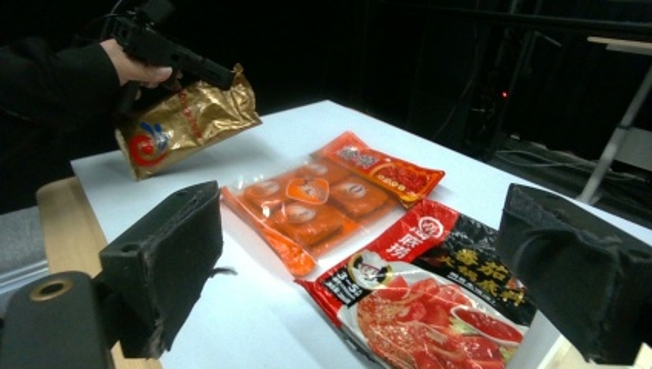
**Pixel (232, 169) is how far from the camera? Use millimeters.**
Roughly 487 mm from the viewpoint.

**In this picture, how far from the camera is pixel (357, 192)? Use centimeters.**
Somewhere near 40.5 cm.

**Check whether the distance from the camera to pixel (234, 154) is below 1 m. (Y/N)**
Y

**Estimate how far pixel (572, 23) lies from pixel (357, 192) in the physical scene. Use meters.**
They're about 0.936 m apart.

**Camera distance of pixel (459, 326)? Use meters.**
0.246 m, roughly.

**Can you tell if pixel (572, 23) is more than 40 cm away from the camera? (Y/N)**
Y

